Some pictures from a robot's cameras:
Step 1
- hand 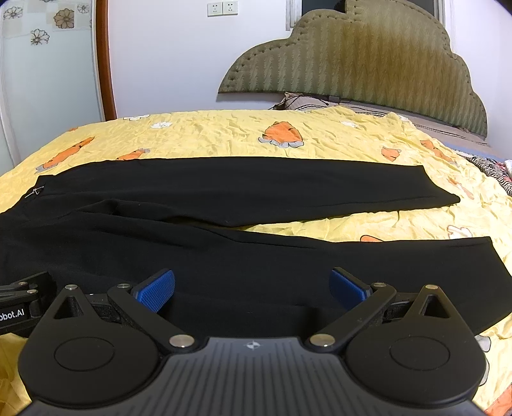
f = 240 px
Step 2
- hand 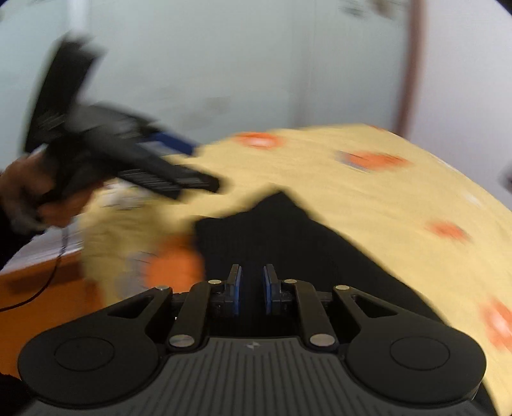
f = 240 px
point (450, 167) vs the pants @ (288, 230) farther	point (450, 167)
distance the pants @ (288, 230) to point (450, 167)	66 cm
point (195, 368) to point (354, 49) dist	118 cm
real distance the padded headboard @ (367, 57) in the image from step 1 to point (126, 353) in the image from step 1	153 cm
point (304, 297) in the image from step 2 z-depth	9 cm
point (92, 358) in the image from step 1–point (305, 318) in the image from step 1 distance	15 cm
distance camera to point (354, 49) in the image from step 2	82 cm
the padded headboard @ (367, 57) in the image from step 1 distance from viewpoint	105 cm
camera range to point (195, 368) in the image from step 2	4 cm
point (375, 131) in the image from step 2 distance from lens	69 cm
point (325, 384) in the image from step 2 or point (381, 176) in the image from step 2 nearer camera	point (325, 384) in the image from step 2
